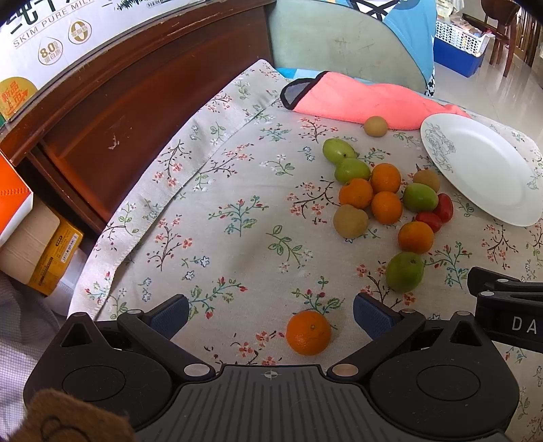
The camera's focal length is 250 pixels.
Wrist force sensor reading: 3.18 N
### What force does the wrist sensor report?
The wrist sensor reports a force of 3.18 N.

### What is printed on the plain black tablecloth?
The tablecloth is white with a floral pattern.

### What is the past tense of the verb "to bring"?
Brought.

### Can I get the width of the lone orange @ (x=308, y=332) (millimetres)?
That'd be about 31 mm.

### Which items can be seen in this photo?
The view includes assorted small round fruits, a white oval dish, a folded coral-coloured cloth with black trim, a floral tablecloth, dark brown wooden furniture and a black gripper.

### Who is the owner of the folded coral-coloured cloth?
The photo does not indicate who owns the cloth.

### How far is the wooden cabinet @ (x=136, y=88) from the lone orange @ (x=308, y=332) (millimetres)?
Looks like 289 mm.

